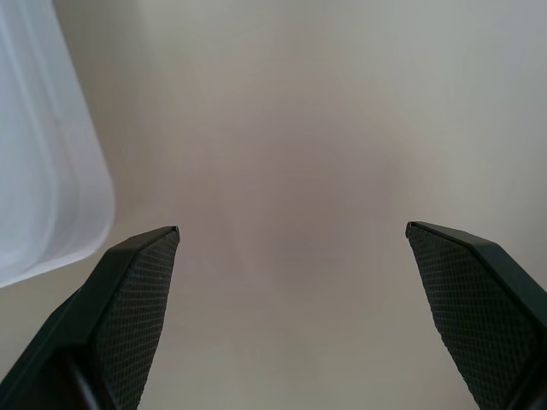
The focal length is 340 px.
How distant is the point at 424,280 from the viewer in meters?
0.09

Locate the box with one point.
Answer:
(42, 172)

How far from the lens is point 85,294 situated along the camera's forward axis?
0.06 m

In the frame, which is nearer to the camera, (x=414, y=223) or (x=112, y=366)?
(x=112, y=366)

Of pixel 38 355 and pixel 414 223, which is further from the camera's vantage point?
pixel 414 223

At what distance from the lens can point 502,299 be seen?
0.06 metres

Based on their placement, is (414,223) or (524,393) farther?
(414,223)

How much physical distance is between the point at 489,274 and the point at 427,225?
25mm

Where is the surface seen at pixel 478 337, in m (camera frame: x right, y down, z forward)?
(0.044, 0.028, 0.070)

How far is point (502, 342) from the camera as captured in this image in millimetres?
63

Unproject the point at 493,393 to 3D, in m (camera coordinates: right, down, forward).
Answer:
(0.043, 0.036, 0.064)

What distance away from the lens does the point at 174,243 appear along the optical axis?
3.91 inches

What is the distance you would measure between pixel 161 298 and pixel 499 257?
0.258 ft

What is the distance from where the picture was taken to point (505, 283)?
0.06 metres

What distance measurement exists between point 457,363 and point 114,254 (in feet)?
0.27

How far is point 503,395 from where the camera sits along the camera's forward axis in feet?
0.20

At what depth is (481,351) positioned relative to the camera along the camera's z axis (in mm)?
68
